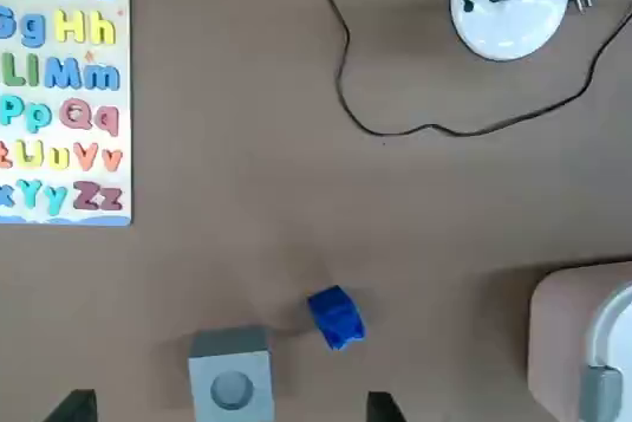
Copying the photo's arrangement of the grey clip located at (603, 381) and the blue toy located at (337, 318) onto a shelf, which side would the grey clip located at (603, 381) occupy, right or left? right
Would a block dropped immediately to the image-right of the grey clip located at (603, 381) crowd the space between the grey clip located at (603, 381) and the grey cube-shaped block located at (229, 359)? no
Excluding the object nearer the right edge of the view, which one remains, the blue toy located at (337, 318) or the grey cube-shaped block located at (229, 359)? the grey cube-shaped block
